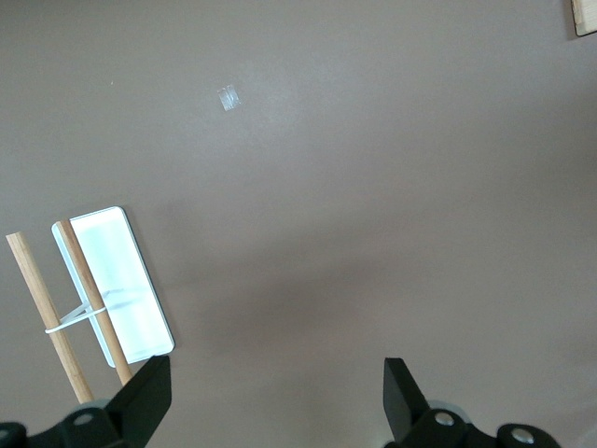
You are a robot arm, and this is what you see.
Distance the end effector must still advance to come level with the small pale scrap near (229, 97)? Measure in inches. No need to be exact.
14 in or so.
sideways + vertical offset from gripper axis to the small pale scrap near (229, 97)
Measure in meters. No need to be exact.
Aligning the claw with the small pale scrap near (229, 97) in gripper coordinates takes 0.09 m to the left and 0.21 m up.
